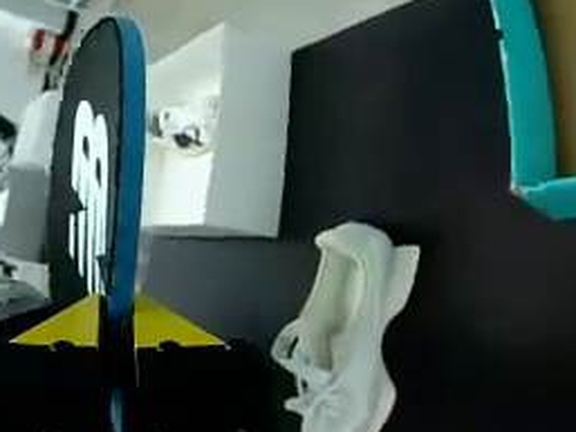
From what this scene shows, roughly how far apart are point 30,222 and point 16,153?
1.032ft

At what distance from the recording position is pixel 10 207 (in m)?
2.025

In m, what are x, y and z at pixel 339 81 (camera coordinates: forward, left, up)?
(0.676, -0.081, 0.189)

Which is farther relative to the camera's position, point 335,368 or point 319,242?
point 319,242

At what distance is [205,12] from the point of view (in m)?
2.562

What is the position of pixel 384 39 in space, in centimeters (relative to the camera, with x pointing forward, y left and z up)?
(62.5, -14.6, 23.3)

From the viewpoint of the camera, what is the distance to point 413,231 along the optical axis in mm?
555

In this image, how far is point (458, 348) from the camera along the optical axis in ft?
1.590

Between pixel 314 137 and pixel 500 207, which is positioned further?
pixel 314 137

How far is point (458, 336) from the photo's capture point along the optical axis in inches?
19.16

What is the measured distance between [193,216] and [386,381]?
50.1cm

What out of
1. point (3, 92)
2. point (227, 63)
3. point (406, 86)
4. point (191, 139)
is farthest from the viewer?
point (3, 92)

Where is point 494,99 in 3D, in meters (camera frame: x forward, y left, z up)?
(0.498, -0.244, 0.115)

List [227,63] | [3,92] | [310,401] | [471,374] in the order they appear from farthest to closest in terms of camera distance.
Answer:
1. [3,92]
2. [227,63]
3. [310,401]
4. [471,374]

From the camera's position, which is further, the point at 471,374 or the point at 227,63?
the point at 227,63

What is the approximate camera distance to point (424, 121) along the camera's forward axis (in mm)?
566

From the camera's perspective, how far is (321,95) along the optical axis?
2.292ft

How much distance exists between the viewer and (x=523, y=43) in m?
0.378

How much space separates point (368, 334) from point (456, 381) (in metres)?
0.117

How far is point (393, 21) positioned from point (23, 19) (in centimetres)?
493.0

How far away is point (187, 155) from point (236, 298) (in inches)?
12.93

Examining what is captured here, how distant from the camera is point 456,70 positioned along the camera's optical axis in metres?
0.538

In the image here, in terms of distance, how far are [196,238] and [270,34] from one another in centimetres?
152.2
